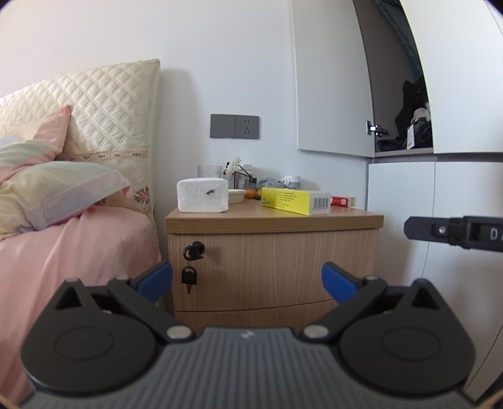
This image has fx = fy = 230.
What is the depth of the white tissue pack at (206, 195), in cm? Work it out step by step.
Real size ≈ 9.0 cm
Edge pixels: (177, 195), (228, 195)
Size in pixels = 228 − 177 = 51 px
Distance = focal length × real size / size in pixels = 230 × 9.0 / 51 = 40.6 cm
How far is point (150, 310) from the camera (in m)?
0.069
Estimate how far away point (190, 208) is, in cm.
39.5
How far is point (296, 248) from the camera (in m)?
0.393
